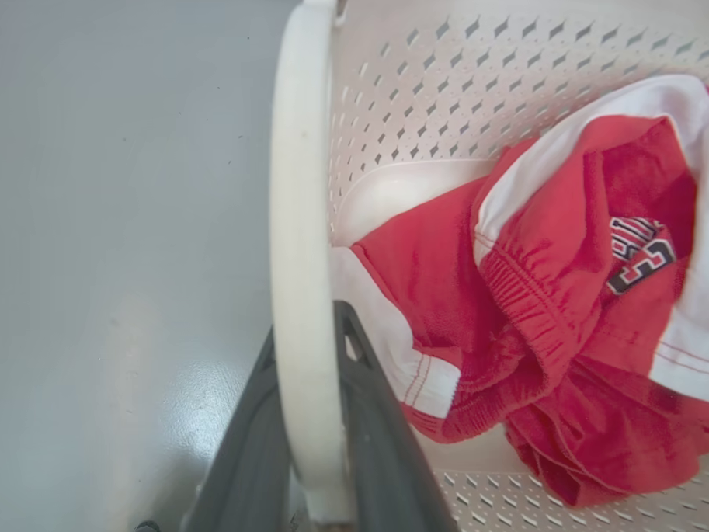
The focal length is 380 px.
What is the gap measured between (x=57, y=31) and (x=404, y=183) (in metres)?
0.399

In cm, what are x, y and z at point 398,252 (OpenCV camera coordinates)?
(2.3, -0.7, 20.2)

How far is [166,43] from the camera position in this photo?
36.1 centimetres

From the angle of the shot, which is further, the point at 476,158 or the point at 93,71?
the point at 93,71

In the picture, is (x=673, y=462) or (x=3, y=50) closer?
(x=673, y=462)

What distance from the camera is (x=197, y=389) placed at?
339 mm

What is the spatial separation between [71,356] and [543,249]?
14.73 inches

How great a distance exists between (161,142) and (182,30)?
0.125 meters

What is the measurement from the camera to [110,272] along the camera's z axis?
32.8cm

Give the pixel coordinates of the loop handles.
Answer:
(298,181)

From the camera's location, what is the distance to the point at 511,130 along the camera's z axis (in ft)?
0.692

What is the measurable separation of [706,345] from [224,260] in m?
0.333

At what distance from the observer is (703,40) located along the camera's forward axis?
6.48 inches

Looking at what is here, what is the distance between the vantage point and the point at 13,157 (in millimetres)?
321

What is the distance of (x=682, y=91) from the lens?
176 millimetres

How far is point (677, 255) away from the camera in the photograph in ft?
0.623

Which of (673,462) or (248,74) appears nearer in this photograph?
(673,462)

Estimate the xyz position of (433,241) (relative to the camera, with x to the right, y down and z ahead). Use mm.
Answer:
(42, -14, 206)
